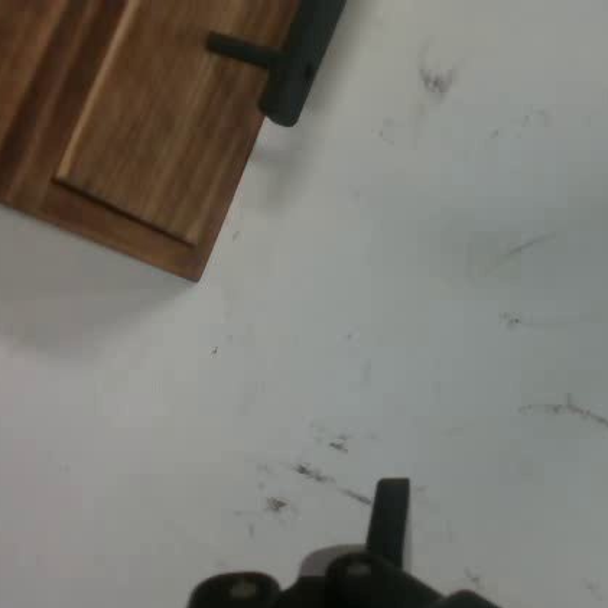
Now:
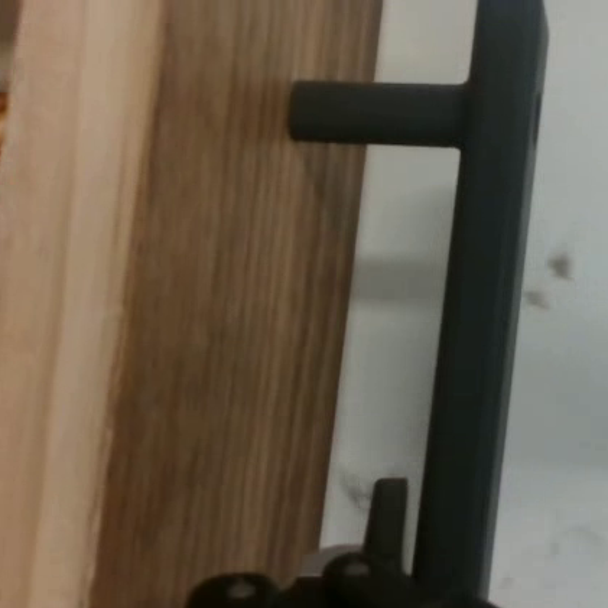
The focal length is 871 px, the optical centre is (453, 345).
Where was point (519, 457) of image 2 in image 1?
[520, 68]
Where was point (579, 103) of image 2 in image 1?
out of view
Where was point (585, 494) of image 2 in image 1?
[550, 92]
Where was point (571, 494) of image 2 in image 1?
[542, 91]
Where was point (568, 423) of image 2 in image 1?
[551, 54]
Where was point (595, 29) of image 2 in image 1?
out of view
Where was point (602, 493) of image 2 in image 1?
[560, 92]
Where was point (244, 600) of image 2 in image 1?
on the gripper
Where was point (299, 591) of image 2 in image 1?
on the gripper
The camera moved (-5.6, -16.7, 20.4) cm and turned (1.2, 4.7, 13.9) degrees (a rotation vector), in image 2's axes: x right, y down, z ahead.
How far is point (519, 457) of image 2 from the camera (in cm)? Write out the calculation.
Match in image 1: (520, 68)
Lens distortion: small
Corrected for the turn = (520, 68) rotated by (-1.2, -4.7, -13.9) degrees = (383, 88)
Parallax in y = 88 - 457 = -369 px
Pixels from centre = 88 - 345 = -257 px
Depth = (focal length * move down - pixels from centre * move ahead) / parallax = (871 * (-16.7) - (-257) * 20.4) / (-369) = (-14545.7 - (-5242.8)) / (-369) = -9302.9 / (-369) = 25.2 cm
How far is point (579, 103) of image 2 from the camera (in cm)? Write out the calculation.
Match in image 1: out of view, so can't triangulate
Depth by eye: about 26.1 cm
